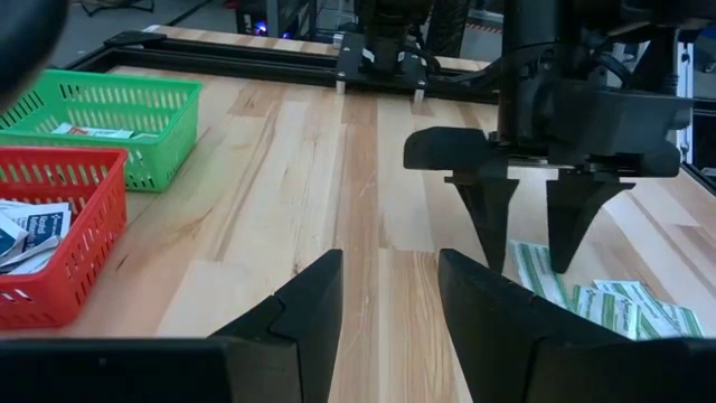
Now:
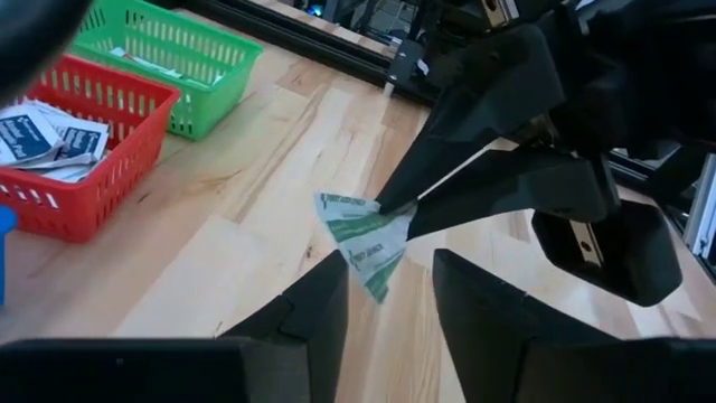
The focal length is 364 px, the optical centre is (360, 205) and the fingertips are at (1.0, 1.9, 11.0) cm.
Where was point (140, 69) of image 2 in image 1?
[83, 141]
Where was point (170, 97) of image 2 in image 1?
[118, 159]
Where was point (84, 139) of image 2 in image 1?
[47, 223]
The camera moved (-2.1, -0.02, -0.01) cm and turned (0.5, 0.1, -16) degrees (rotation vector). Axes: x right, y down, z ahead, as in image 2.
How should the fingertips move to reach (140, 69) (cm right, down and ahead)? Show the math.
In image 1: (83, 141)
Lens distortion: small
With the camera's turn undone = (83, 141) rotated by (-0.5, -0.1, 16) degrees = (111, 70)
Disparity in x = 111 − 140 = -29 px
Pixels from centre = 111 − 360 = -249 px
Depth = (focal length × move right − pixels from centre × move ahead) ÷ disparity = (364 × (-2.1) − (-249) × (-0.01)) ÷ (-29) = (-764.4 − 2.49) ÷ (-29) = -766.89 ÷ (-29) = 26.4 cm
Right of the camera ≈ -16.2 cm
Down from the camera ≈ -9.9 cm
Offset = (right, down, depth) − fingertips = (-16.2, -9.9, 26.4) − (1.0, 1.9, 11.0) = (-17.2, -11.8, 15.4) cm
Between the fingers? no
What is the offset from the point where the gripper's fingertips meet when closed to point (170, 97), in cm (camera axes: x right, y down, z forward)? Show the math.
In image 1: (118, 159)
Lens distortion: small
With the camera's turn undone = (118, 159) rotated by (-0.5, -0.1, 16) degrees = (139, 97)
Disparity in x = 139 − 170 = -31 px
Pixels from centre = 139 − 360 = -221 px
Depth = (focal length × move right − pixels from centre × move ahead) ÷ disparity = (364 × (-2.1) − (-221) × (-0.01)) ÷ (-31) = (-764.4 − 2.21) ÷ (-31) = -766.61 ÷ (-31) = 24.7 cm
Right of the camera = (x − centre x) × depth ÷ focal length = (170 − 360) × 24.7 ÷ 364 = -12.9 cm
Down from the camera = (y − centre y) × depth ÷ focal length = (97 − 205) × 24.7 ÷ 364 = -7.3 cm
Offset = (right, down, depth) − fingertips = (-12.9, -7.3, 24.7) − (1.0, 1.9, 11.0) = (-13.9, -9.2, 13.7) cm
Between the fingers? no
